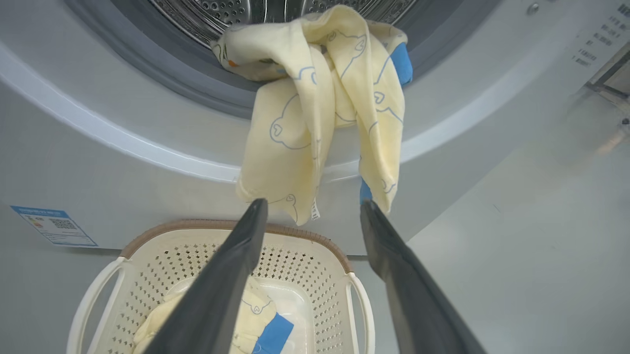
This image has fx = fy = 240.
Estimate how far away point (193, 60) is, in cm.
20.1
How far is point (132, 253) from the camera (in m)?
0.272
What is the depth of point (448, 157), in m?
0.275
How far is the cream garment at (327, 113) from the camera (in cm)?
19.8
